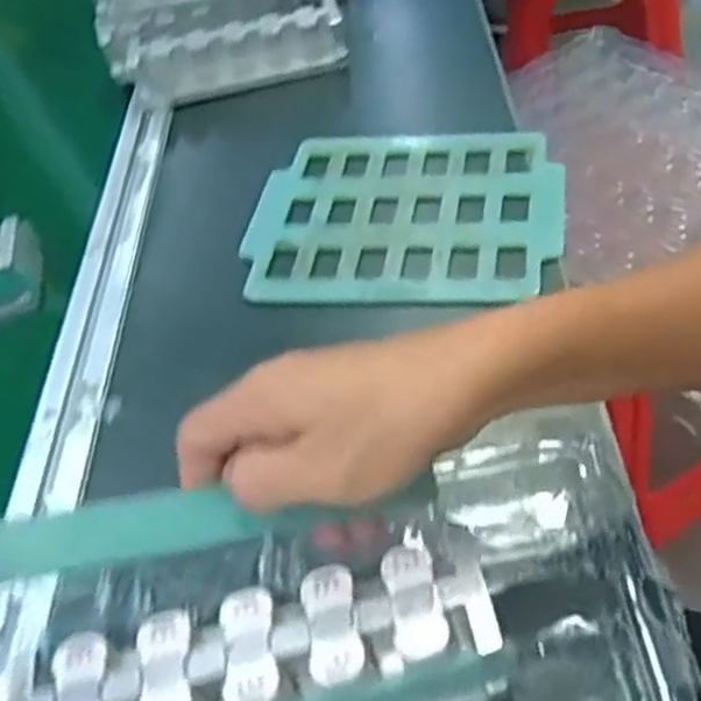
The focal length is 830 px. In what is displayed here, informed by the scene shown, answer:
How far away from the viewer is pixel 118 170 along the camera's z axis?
691mm

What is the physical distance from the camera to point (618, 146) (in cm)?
90.2

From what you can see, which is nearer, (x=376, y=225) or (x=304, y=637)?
(x=304, y=637)

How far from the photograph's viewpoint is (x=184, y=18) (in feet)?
2.56

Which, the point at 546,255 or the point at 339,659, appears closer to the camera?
the point at 339,659

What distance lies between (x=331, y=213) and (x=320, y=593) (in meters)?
0.33

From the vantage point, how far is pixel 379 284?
0.55 metres

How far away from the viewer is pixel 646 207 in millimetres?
827

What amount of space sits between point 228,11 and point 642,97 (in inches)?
19.66

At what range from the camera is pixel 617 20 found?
1962mm

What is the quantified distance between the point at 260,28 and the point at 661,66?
52.1cm

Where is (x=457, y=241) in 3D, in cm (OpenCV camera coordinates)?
(7.4, -7.6, 56.7)

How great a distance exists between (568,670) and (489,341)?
157mm

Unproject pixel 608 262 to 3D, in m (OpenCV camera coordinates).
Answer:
(0.256, -0.087, 0.797)

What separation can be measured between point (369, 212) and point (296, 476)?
1.077 feet

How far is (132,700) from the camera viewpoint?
34.0 cm

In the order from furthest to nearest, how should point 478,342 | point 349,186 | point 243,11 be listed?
point 243,11 > point 349,186 > point 478,342

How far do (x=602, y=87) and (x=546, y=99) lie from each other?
0.239 ft

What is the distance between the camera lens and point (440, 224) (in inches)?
22.67

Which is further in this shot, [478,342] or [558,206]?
[558,206]

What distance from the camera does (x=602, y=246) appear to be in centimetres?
80.9

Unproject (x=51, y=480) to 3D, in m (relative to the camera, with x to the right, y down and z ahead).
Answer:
(-0.170, 0.073, 0.512)

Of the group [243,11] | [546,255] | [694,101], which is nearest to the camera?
[546,255]
